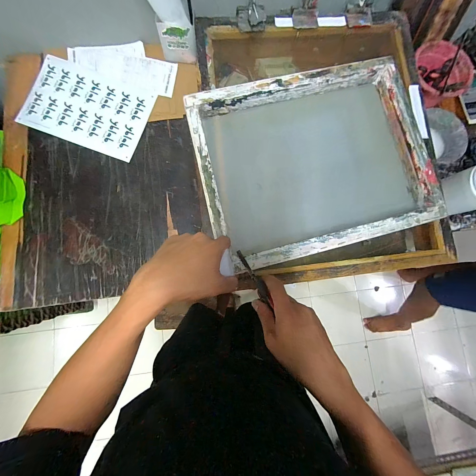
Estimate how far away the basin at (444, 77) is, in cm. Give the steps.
Edges: (433, 41), (433, 107)
Physical size: about 16.8 cm
Size in the image = 107 - 41 = 66 px
Focal length: about 220 px
Depth = focal length * physical size / size in the image = 220 * 16.8 / 66 = 56.0 cm
